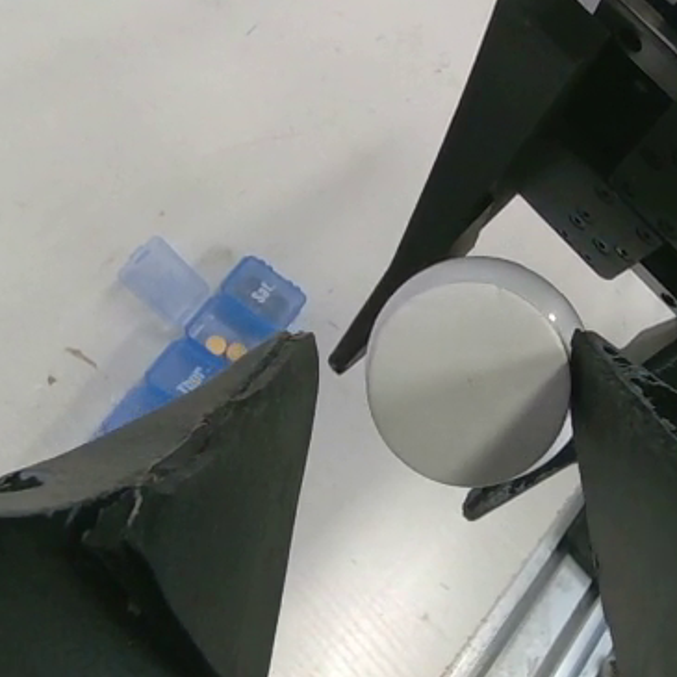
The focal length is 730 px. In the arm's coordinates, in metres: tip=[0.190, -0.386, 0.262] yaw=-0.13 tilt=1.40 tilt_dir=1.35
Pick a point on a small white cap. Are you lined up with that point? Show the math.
Small white cap: at (468, 347)
Where the gripper would land if lowered straight down: (438, 345)
Offset right in the picture ≈ 0.001 m
Offset up in the picture ≈ -0.005 m
Picture right, in the arm's axes = (cos(yaw), sin(yaw)) = (cos(-0.13), sin(-0.13)) = (0.992, -0.130)
Picture up, in the arm's axes = (-sin(yaw), cos(yaw)) = (0.130, 0.992)
Move = offset right * picture right + offset up * picture up = 0.001 * (0.992, -0.130) + (-0.005) * (0.130, 0.992) = (0.000, -0.005) m
Goal = tip + move = (0.190, -0.386) + (0.000, -0.005) = (0.190, -0.391) m
Distance to move = sqrt(0.000^2 + (-0.005)^2) = 0.005 m
Lined up (within 0.02 m)? 0.005 < 0.02, so yes
